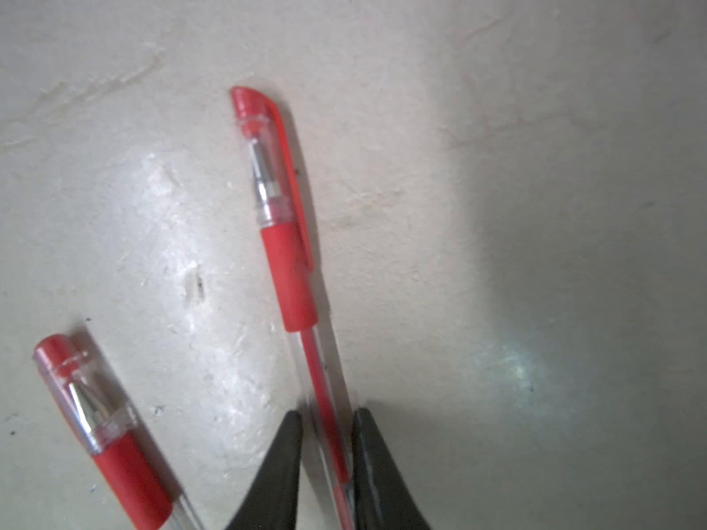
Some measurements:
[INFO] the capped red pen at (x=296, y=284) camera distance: 8.9cm
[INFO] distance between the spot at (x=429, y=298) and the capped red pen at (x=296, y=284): 4.1cm
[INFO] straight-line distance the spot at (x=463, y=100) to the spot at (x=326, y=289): 6.6cm
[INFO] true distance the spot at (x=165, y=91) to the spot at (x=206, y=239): 4.3cm
